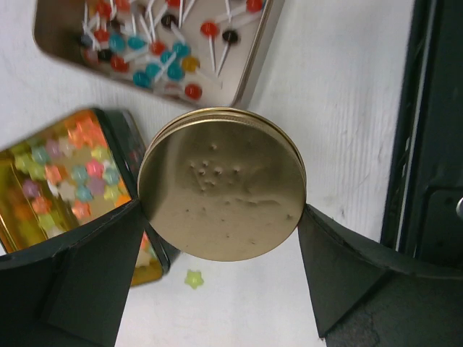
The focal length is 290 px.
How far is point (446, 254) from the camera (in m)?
0.26
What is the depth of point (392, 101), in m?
0.24
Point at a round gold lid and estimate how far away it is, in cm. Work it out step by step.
Location: (222, 176)
Edges: (138, 184), (304, 184)
Size in the image = 304 - 138 = 166 px
Physical size ≈ 7.9 cm
Depth = focal length × physical size / size in the image = 290 × 7.9 / 166 = 13.8 cm
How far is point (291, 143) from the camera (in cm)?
13.5
